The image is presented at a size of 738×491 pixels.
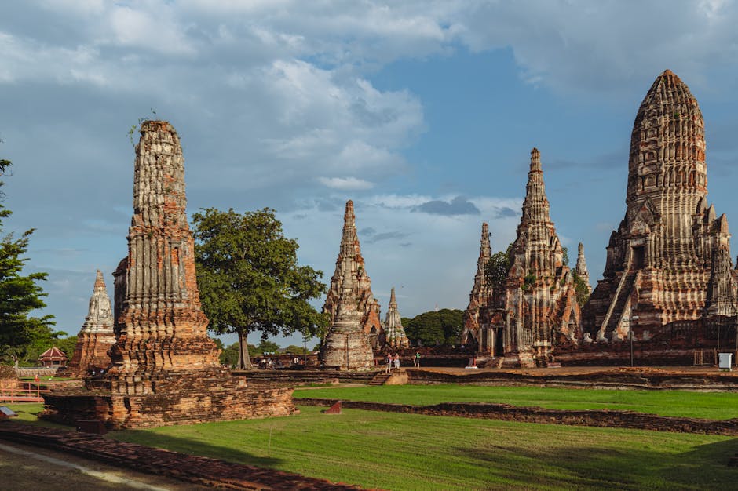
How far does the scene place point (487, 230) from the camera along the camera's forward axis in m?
67.2

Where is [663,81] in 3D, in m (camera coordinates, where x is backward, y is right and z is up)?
(-49.03, 19.44, 10.85)

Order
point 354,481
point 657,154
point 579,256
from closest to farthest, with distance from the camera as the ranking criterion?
point 354,481
point 657,154
point 579,256

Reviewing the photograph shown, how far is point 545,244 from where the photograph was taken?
4662cm

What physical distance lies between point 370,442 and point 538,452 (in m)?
2.56

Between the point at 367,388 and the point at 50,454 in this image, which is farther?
the point at 367,388

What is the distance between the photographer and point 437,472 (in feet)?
29.4

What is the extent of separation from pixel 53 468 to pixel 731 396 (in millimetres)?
15656

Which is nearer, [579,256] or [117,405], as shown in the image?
[117,405]

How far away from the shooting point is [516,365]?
3809 cm

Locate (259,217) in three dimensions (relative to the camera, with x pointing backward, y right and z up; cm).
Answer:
(-3962, -584, 149)

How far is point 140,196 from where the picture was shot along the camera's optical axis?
18359mm

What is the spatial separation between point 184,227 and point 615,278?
117 ft

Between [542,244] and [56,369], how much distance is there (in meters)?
32.2

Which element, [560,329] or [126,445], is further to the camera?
[560,329]

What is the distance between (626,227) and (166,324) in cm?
3758

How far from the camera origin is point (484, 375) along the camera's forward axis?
2572 cm

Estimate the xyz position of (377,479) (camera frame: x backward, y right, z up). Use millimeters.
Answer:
(-8516, 94, -2684)

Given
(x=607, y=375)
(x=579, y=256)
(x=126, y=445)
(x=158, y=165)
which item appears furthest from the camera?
(x=579, y=256)

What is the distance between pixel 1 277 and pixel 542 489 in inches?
834

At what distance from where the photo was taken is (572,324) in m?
45.9

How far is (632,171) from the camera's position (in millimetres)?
48500

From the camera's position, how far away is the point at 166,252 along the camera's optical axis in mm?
18109
